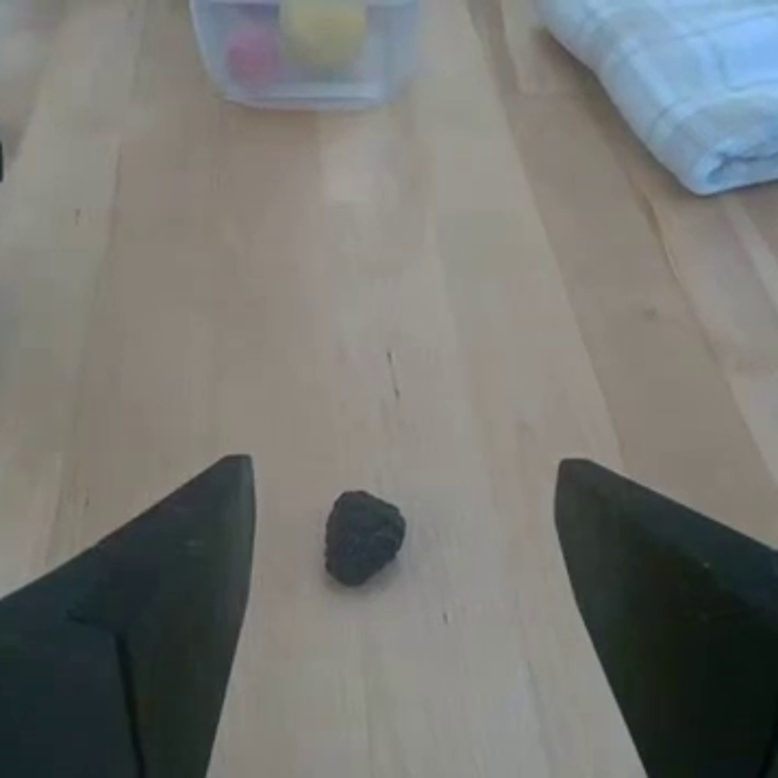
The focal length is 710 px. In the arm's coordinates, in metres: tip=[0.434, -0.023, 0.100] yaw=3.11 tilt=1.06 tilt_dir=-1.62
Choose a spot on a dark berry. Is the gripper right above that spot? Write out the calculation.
Dark berry: pixel (366, 540)
Spot straight below the gripper: (366, 713)
Error right in the image ≈ 0.001 m
Error up in the image ≈ 0.044 m
Image right, in the arm's axes = (cos(yaw), sin(yaw)) = (cos(3.11), sin(3.11)) = (-1.000, 0.032)
Image up, in the arm's axes = (-sin(yaw), cos(yaw)) = (-0.032, -1.000)
Move = error right · image right + error up · image up = 0.001 · (-1.000, 0.032) + 0.044 · (-0.032, -1.000) = (-0.002, -0.044) m
Target = tip + move = (0.434, -0.023) + (-0.002, -0.044) = (0.432, -0.067) m
Length of the move = √((-0.002)² + (-0.044)²) = 0.044 m
Lined up (within 0.02 m)? 0.044 ≥ 0.02, so no
